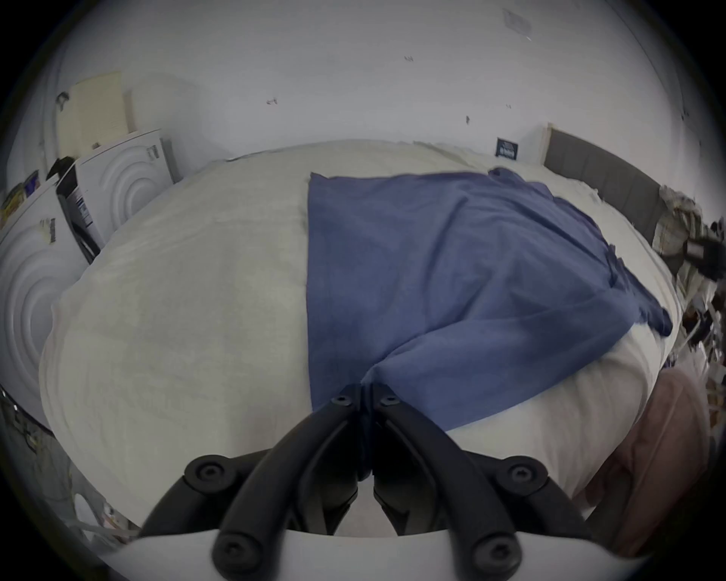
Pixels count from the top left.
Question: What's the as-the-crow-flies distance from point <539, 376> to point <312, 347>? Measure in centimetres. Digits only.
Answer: 16.7

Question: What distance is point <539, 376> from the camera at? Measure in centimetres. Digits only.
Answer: 11.6

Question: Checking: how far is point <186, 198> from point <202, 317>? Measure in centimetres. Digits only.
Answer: 47.3

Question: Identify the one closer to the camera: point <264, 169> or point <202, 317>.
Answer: point <202, 317>

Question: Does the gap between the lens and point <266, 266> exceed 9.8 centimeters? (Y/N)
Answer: Y

